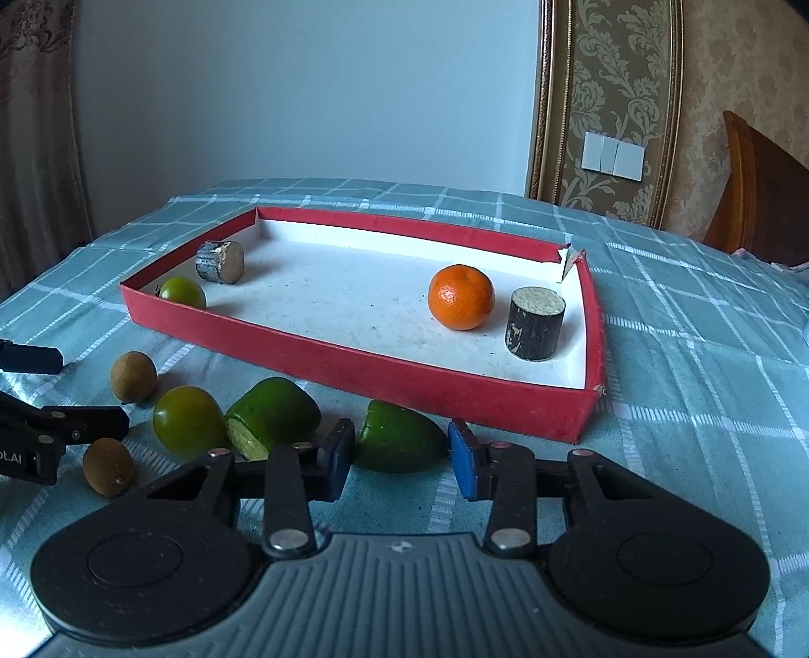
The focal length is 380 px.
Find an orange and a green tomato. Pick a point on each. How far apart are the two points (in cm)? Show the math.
Orange: pixel (461, 293), depth ≈ 22.9 cm
Green tomato: pixel (183, 291), depth ≈ 22.3 cm
Difference in the image plane ≈ 18.3 cm
Depth difference = 22.9 − 22.3 = 0.6 cm
Distance = √(difference in the image plane² + depth difference²) = √(18.3² + 0.6²) = 18.3 cm
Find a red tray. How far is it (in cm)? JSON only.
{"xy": [313, 250], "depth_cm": 34.4}
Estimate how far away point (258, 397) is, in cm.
15.1
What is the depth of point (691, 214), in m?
0.82
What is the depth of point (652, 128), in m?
0.66
